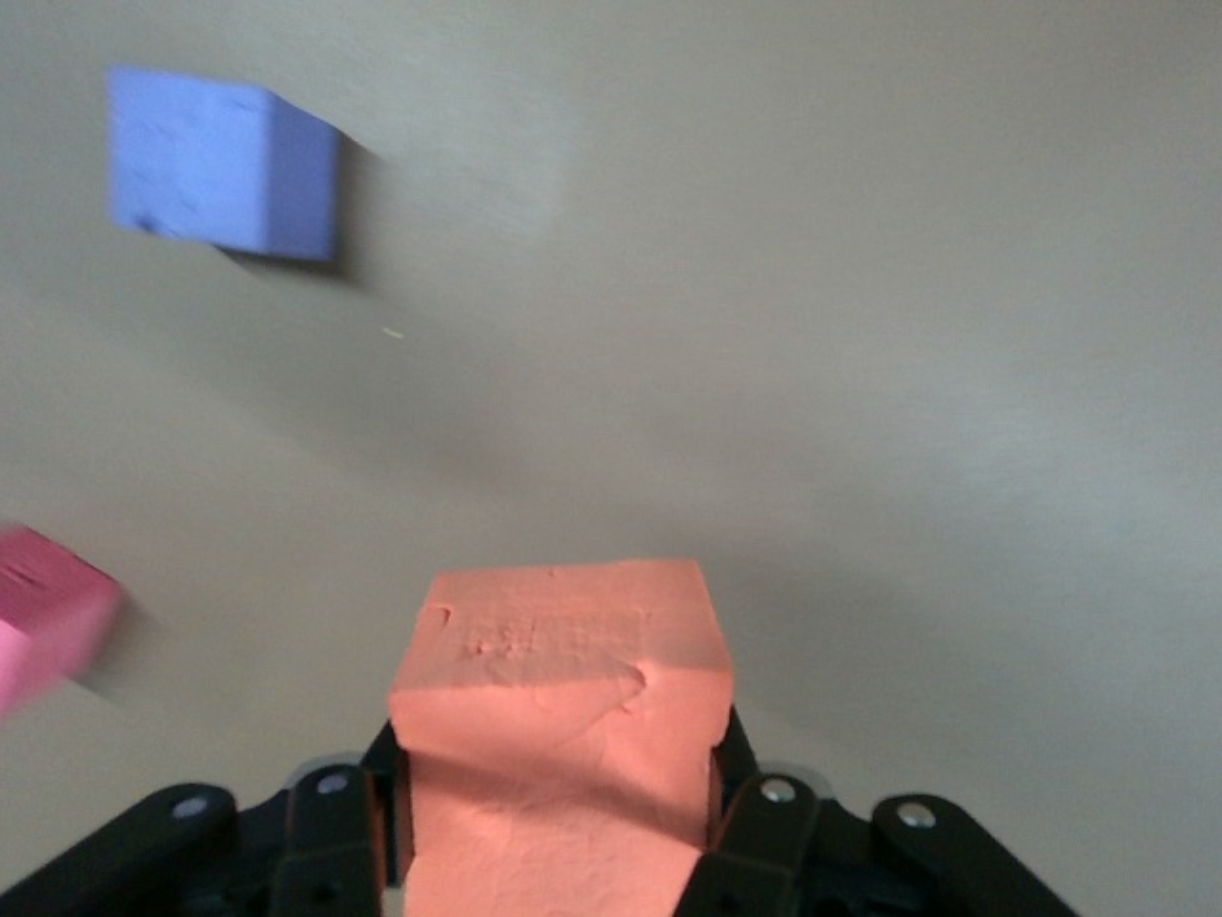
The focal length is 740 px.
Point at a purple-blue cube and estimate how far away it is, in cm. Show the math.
Pixel: (224, 159)
Edge pixels: (209, 243), (235, 83)
Size in the image = √((235 - 209)² + (243 - 83)²) = 162 px
True size ≈ 5.9 cm
Distance from the camera = focal length · true size / size in the image = 740 · 5.9 / 162 = 27.0 cm
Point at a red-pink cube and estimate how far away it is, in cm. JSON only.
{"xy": [48, 610], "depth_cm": 34.9}
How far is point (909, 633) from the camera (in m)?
0.359
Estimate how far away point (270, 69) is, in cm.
32.2
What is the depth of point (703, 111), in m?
0.313
